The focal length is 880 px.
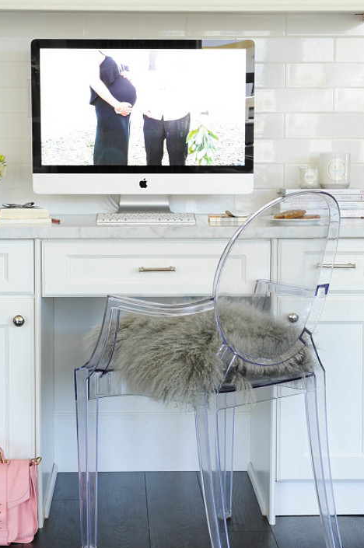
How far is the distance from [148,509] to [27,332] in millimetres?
672

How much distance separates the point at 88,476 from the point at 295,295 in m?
0.74

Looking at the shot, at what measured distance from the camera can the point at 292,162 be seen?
3.02 m

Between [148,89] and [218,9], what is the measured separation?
34 centimetres

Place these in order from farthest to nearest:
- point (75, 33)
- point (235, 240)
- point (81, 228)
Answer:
point (75, 33) > point (81, 228) > point (235, 240)

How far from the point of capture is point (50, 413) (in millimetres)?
2799

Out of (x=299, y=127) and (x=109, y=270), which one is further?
(x=299, y=127)

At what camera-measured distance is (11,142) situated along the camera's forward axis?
2.94 metres

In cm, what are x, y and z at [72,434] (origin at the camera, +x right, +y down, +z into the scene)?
(-38, 55, 299)

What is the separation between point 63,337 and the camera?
296 cm

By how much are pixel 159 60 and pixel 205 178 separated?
409 millimetres

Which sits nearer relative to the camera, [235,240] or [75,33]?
[235,240]

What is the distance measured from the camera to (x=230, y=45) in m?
2.85

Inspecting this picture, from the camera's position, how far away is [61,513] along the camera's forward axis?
2.62 metres

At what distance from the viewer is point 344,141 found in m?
3.01

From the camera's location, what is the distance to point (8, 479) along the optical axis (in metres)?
2.36

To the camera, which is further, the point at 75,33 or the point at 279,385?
the point at 75,33

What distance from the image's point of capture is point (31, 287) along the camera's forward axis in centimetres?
247

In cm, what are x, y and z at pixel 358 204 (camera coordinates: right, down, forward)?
(55, -21, 273)

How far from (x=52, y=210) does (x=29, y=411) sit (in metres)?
0.77

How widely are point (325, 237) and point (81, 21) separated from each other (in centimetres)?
131

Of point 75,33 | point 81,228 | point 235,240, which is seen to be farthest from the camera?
point 75,33

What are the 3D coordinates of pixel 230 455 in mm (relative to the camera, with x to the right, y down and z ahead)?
(148, 553, 2660)
